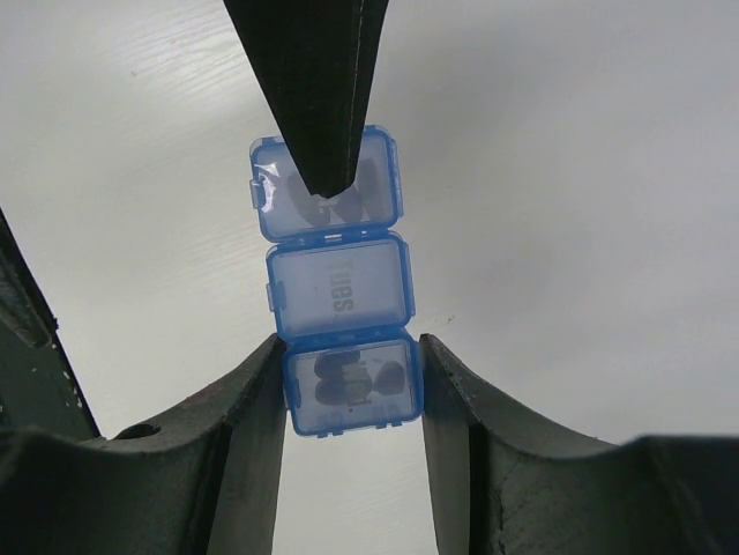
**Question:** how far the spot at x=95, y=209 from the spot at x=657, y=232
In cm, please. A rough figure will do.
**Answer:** ~38 centimeters.

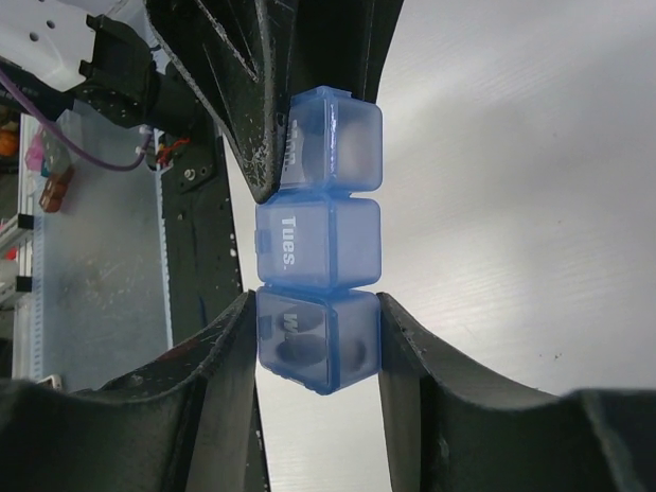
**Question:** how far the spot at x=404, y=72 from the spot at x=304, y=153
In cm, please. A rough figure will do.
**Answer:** ~28 centimeters.

